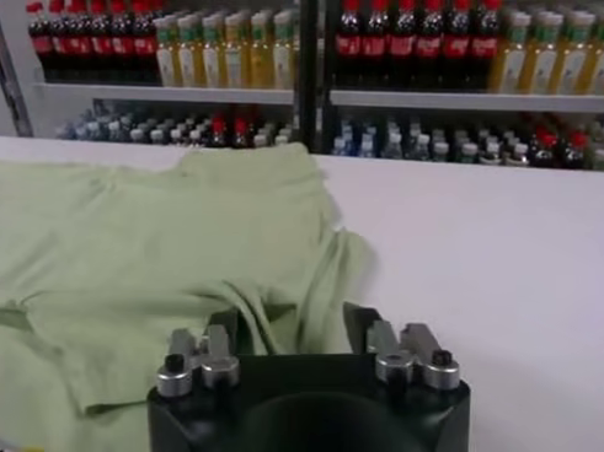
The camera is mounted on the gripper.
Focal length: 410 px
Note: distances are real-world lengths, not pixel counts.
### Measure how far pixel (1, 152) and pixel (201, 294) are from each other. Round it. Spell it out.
Nineteen inches

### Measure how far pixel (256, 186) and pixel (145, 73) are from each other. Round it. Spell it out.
Forty inches

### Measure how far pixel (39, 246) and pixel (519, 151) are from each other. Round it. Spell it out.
Forty-eight inches

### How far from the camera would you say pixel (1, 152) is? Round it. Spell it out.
Twenty-two inches

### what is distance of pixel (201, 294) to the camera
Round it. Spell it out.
Eleven inches

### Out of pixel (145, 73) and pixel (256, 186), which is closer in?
Pixel (256, 186)

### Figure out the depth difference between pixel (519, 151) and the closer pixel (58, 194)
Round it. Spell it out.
Twenty-nine inches

